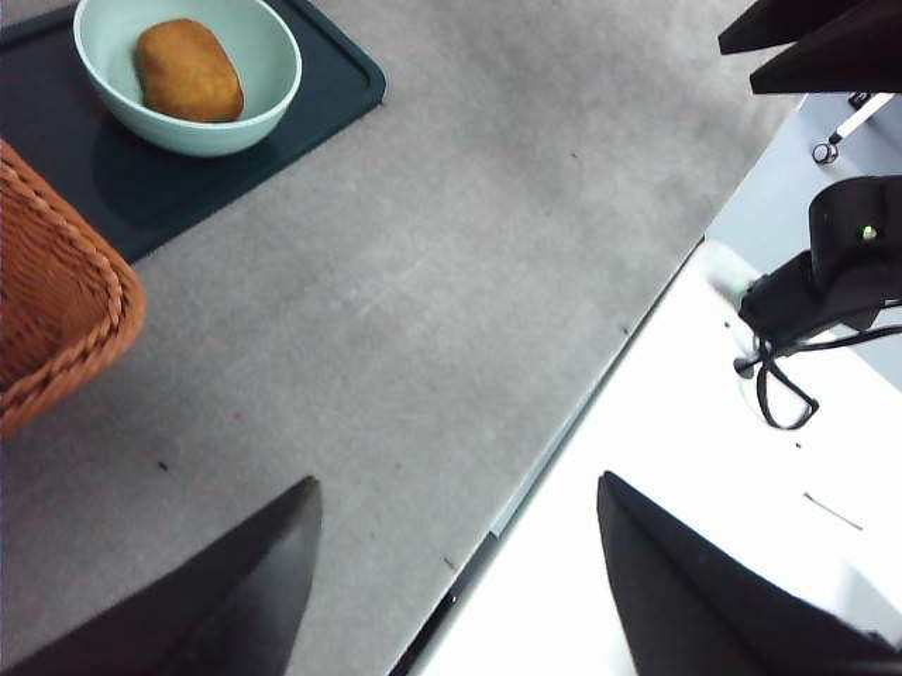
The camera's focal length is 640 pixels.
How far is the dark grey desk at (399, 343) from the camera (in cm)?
40.3
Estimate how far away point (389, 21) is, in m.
0.528
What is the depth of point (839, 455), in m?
0.510
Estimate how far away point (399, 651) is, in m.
0.330
